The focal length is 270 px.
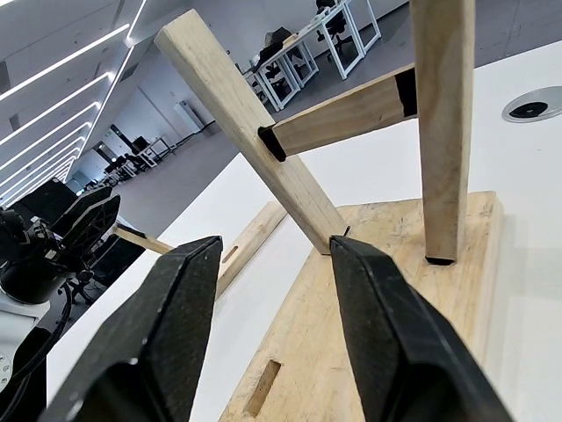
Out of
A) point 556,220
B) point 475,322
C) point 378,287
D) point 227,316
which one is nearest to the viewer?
point 378,287

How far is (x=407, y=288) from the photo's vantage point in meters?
0.06

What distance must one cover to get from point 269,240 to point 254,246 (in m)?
0.02

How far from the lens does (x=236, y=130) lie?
202 mm

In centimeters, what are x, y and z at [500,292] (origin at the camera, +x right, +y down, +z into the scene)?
(14.1, 4.0, 16.8)

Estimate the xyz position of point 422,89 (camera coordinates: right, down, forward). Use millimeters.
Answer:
(64, -61, 117)

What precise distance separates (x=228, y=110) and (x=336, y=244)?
0.15 m

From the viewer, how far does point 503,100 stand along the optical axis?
29.0 centimetres

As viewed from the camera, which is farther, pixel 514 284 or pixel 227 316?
pixel 227 316

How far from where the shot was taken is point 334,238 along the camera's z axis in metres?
0.10

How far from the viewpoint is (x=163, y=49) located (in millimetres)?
190

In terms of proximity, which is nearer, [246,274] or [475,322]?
[475,322]

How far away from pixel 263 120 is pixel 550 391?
0.24m

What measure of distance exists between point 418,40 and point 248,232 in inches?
11.85

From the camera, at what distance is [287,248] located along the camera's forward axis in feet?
1.09

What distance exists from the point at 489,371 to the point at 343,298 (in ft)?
0.41

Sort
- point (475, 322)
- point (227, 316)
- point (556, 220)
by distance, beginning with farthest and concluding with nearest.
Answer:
point (227, 316) > point (556, 220) > point (475, 322)

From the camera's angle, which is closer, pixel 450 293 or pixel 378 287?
pixel 378 287

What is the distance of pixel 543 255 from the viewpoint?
6.61 inches

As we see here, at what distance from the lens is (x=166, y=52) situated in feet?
0.63

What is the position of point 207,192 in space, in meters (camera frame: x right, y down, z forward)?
(-0.188, -0.096, 0.719)

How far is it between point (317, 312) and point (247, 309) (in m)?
0.11

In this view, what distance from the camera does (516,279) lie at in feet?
0.55
